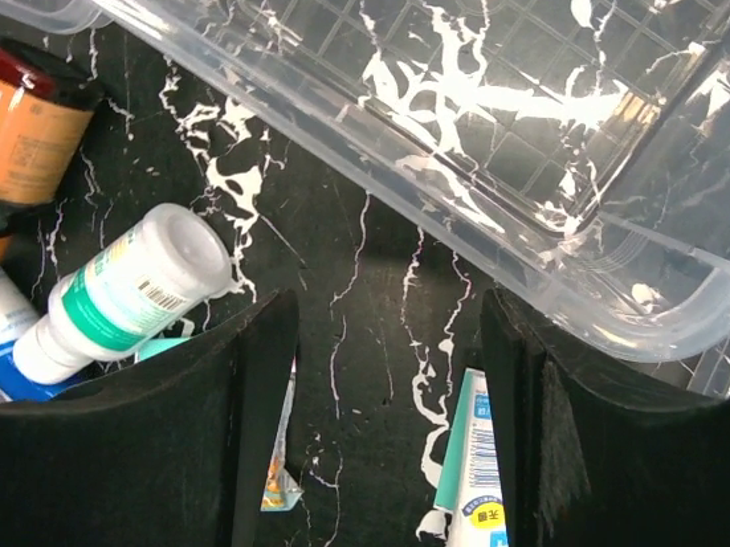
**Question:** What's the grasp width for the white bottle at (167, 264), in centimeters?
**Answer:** 4.1 cm.

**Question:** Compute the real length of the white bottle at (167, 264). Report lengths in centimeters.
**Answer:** 10.6 cm.

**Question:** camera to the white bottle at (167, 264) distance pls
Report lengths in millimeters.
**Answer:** 209 mm.

